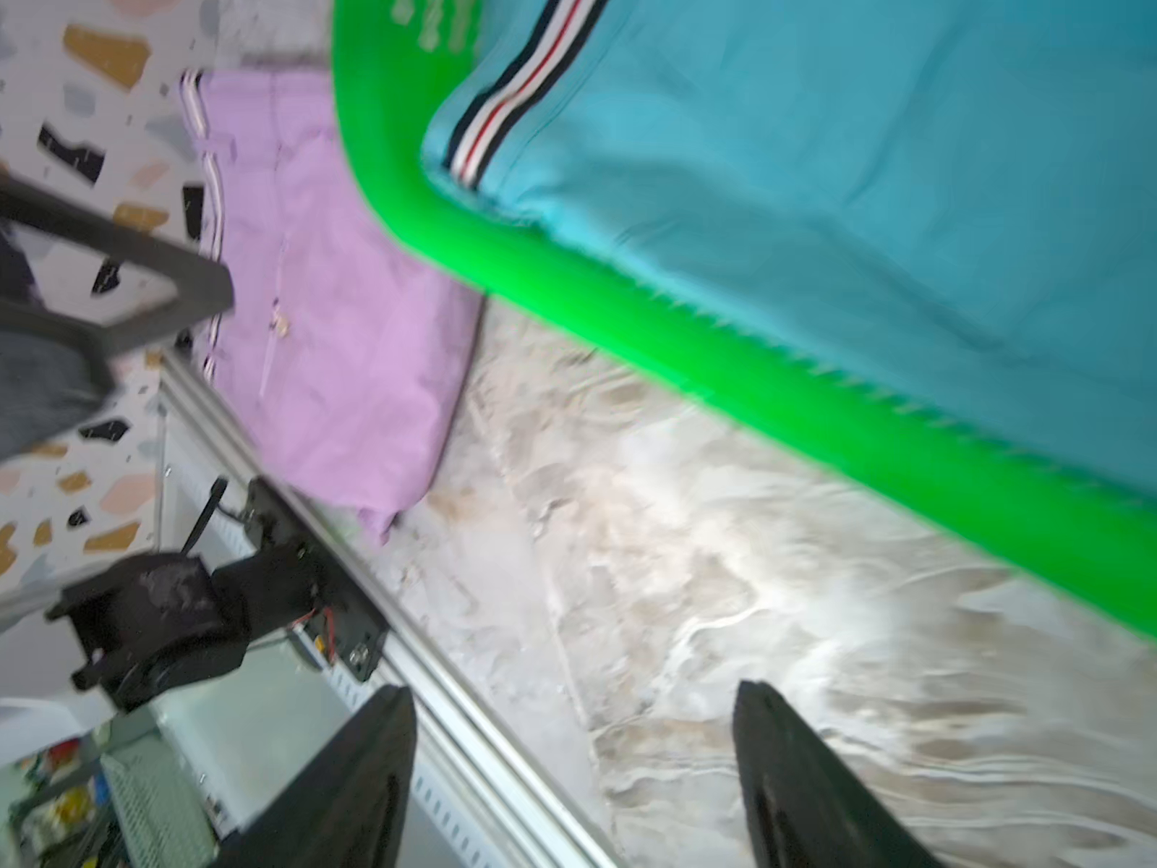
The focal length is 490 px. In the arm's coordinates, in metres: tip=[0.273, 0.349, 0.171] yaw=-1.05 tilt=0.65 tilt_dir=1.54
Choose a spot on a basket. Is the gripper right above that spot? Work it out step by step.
Basket: at (893, 453)
Where the gripper would land: (764, 510)
Error right in the picture ≈ 0.047 m
Error up in the picture ≈ 0.043 m
Picture right, in the arm's axes = (cos(yaw), sin(yaw)) = (cos(-1.05), sin(-1.05)) = (0.498, -0.867)
Picture up, in the arm's axes = (-sin(yaw), cos(yaw)) = (0.867, 0.498)
Move = error right × picture right + error up × picture up = 0.047 × (0.498, -0.867) + 0.043 × (0.867, 0.498) = (0.061, -0.019) m
Goal = tip + move = (0.273, 0.349) + (0.061, -0.019) = (0.334, 0.330) m
Length of the move = √(0.061² + (-0.019)²) = 0.064 m
Lined up (within 0.02 m)? 0.064 ≥ 0.02, so no
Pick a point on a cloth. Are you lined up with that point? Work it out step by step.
Cloth: at (338, 351)
Where the gripper would land: (764, 510)
Error right in the picture ≈ -0.258 m
Error up in the picture ≈ 0.066 m
Picture right, in the arm's axes = (cos(yaw), sin(yaw)) = (cos(-1.05), sin(-1.05)) = (0.498, -0.867)
Picture up, in the arm's axes = (-sin(yaw), cos(yaw)) = (0.867, 0.498)
Move = error right × picture right + error up × picture up = -0.258 × (0.498, -0.867) + 0.066 × (0.867, 0.498) = (-0.071, 0.257) m
Goal = tip + move = (0.273, 0.349) + (-0.071, 0.257) = (0.202, 0.606) m
Length of the move = √((-0.071)² + 0.257²) = 0.267 m
Lined up (within 0.02 m)? 0.267 ≥ 0.02, so no
